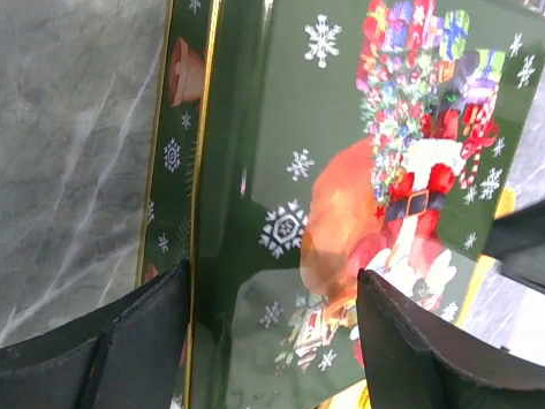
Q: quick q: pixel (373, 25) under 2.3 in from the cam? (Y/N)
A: N
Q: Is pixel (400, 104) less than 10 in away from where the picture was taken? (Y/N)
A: Y
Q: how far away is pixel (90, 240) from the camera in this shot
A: I'd estimate 6.4 in.
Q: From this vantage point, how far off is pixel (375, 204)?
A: 6.2 in or so.
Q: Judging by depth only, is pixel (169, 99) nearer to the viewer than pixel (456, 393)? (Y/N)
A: N
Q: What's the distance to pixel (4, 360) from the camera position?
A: About 2.8 in.
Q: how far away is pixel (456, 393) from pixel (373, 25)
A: I get 4.2 in.
